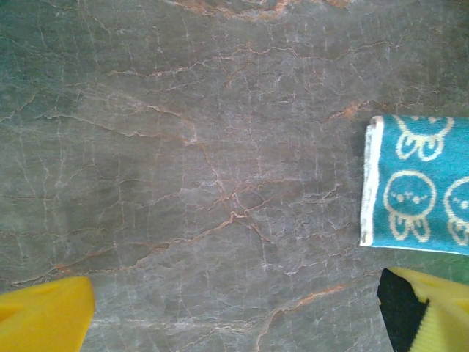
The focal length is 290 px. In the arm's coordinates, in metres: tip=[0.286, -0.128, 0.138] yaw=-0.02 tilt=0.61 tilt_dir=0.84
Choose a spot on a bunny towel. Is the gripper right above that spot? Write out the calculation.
Bunny towel: pixel (414, 191)
Going straight down, the gripper lands at: (164, 224)
Error right in the image ~ 0.225 m
Error up in the image ~ 0.018 m
Image right, in the arm's axes = (cos(yaw), sin(yaw)) = (cos(-0.02), sin(-0.02)) = (1.000, -0.020)
Image up, in the arm's axes = (-sin(yaw), cos(yaw)) = (0.020, 1.000)
Move = error right * image right + error up * image up = 0.225 * (1.000, -0.020) + 0.018 * (0.020, 1.000) = (0.225, 0.013) m
Goal = tip + move = (0.286, -0.128) + (0.225, 0.013) = (0.511, -0.115) m
Length of the move = sqrt(0.225**2 + 0.013**2) = 0.225 m
Lined up (within 0.02 m)? 0.225 >= 0.02, so no
